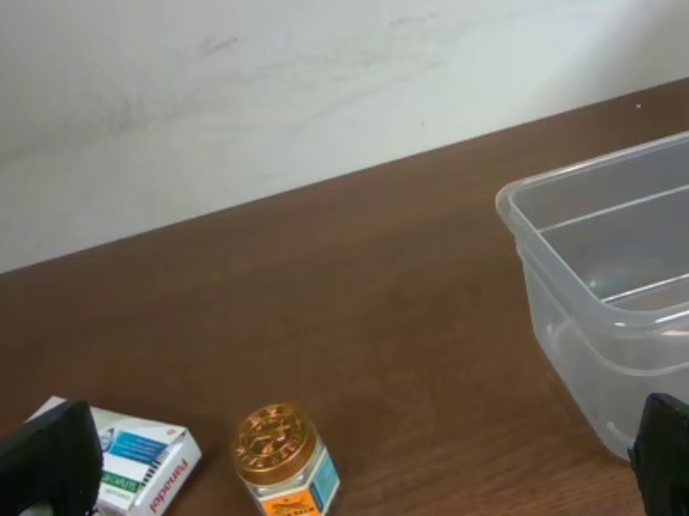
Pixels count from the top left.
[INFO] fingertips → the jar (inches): 6.9
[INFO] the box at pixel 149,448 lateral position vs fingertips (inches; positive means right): -4.8
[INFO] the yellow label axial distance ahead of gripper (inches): 4.2
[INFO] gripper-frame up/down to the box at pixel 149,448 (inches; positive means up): -6.6
